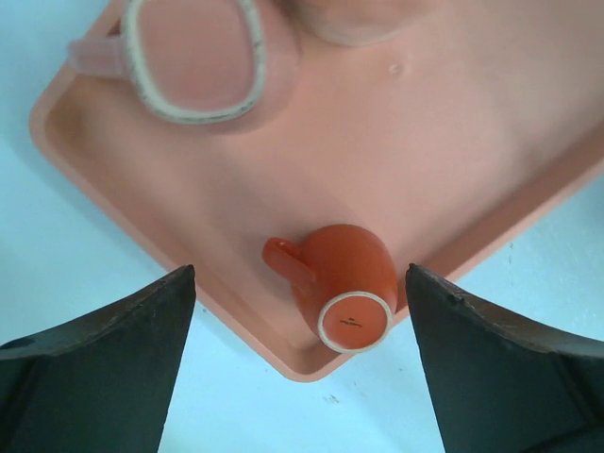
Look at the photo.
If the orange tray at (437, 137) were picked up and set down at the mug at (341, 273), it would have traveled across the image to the left.
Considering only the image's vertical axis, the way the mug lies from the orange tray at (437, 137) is down.
